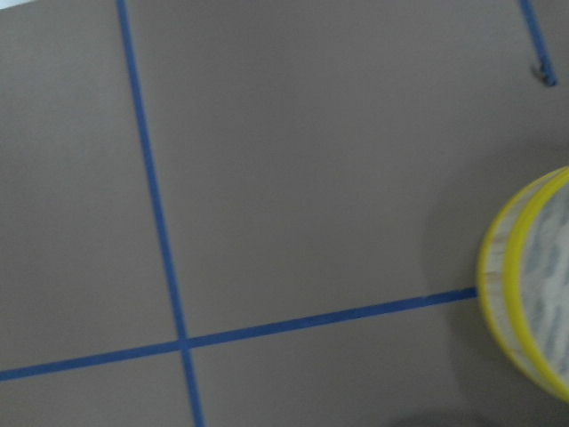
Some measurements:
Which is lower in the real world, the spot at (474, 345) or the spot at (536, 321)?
It's the spot at (474, 345).
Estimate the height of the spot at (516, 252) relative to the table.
It's 4.5 cm up.
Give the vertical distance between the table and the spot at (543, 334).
It's 3.3 cm up.
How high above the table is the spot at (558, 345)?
It's 3.3 cm up.
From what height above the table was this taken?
The camera is at 39.9 cm.
